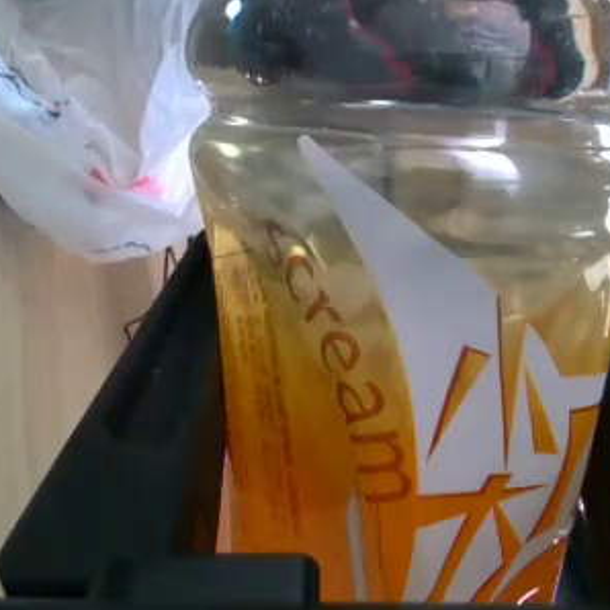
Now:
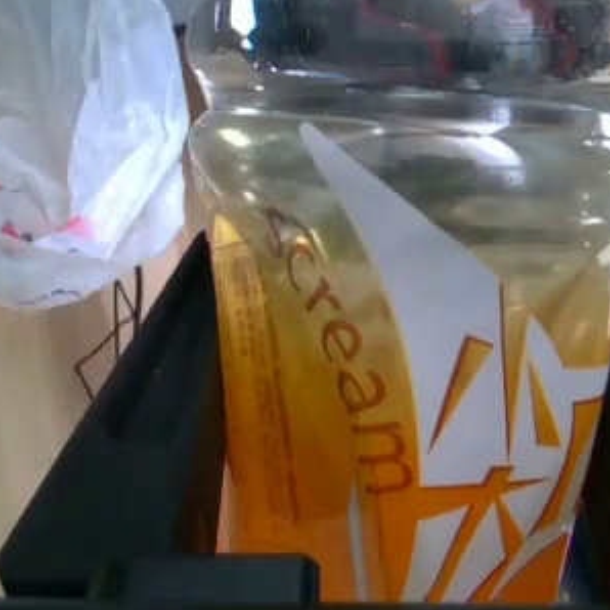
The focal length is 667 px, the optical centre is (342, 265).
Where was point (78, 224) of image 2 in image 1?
[147, 183]
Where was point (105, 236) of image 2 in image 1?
[174, 196]
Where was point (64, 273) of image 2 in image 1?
[139, 225]
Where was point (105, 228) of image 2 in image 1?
[175, 188]
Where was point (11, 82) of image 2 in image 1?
[90, 41]
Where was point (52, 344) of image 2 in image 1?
[107, 302]
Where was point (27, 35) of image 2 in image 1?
out of view
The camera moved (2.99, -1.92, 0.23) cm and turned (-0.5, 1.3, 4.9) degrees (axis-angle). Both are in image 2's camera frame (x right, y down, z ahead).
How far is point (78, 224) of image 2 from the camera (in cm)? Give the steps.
In image 1: (147, 183)
Lens distortion: small
With the camera's turn undone = (147, 183) rotated by (0.5, -1.3, -4.9) degrees = (124, 194)
Parallax in x = 124 - 78 = 46 px
Pixels from centre = 124 - 342 = -218 px
Depth = (focal length * move right - pixels from centre * move ahead) / parallax = (667 * 2.99 - (-218) * 0.23) / 46 = (1994.33 - (-50.14)) / 46 = 2044.47 / 46 = 44.4 cm
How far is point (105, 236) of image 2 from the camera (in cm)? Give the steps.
In image 1: (174, 196)
Lens distortion: small
With the camera's turn undone = (174, 196) rotated by (0.5, -1.3, -4.9) degrees = (152, 205)
Parallax in x = 152 - 105 = 47 px
Pixels from centre = 152 - 342 = -190 px
Depth = (focal length * move right - pixels from centre * move ahead) / parallax = (667 * 2.99 - (-190) * 0.23) / 47 = (1994.33 - (-43.7)) / 47 = 2038.03 / 47 = 43.4 cm
